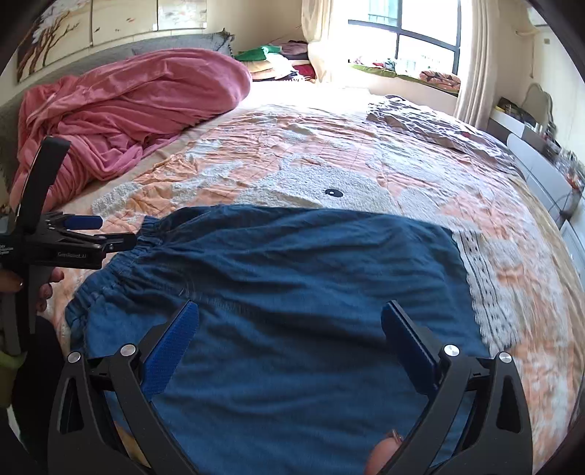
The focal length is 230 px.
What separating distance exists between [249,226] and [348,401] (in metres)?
0.222

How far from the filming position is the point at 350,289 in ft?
0.705

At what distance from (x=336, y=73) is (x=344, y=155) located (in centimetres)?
226.7

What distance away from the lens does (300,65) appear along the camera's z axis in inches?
71.86

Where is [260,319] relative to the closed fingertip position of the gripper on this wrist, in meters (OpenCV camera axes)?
(-0.028, 0.034, 0.062)

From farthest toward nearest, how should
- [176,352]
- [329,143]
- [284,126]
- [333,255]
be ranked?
[284,126]
[329,143]
[333,255]
[176,352]

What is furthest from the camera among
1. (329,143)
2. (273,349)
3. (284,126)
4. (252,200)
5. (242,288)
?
(284,126)

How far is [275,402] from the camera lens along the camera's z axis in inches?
5.57

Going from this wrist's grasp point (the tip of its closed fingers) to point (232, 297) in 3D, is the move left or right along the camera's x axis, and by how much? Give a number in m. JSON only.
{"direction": "left", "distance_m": 0.056}

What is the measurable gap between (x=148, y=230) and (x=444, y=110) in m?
2.999

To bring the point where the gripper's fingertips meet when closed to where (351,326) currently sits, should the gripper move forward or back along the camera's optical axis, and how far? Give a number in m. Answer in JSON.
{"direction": "forward", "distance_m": 0.051}

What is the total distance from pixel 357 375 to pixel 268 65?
2265mm

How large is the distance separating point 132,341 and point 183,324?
134mm

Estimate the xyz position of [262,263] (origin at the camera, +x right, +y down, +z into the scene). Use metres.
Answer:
(-0.029, 0.024, 0.231)

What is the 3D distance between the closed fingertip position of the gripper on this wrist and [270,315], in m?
0.071

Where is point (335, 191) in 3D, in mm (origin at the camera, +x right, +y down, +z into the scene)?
(75, -82, 367)

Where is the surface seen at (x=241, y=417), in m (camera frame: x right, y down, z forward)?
(-0.037, 0.136, 0.130)

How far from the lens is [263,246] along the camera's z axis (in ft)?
0.830

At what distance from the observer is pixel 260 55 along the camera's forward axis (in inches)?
60.41

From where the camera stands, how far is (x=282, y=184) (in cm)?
37.9

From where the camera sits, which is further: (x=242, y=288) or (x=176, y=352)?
(x=242, y=288)

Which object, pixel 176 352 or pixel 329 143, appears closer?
pixel 176 352

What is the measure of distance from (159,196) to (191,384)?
0.338 m

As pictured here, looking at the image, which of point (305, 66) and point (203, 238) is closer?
point (203, 238)

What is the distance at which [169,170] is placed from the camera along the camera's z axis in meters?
0.442

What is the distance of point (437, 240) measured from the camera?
0.883ft

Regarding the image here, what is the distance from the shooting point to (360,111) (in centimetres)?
83.2
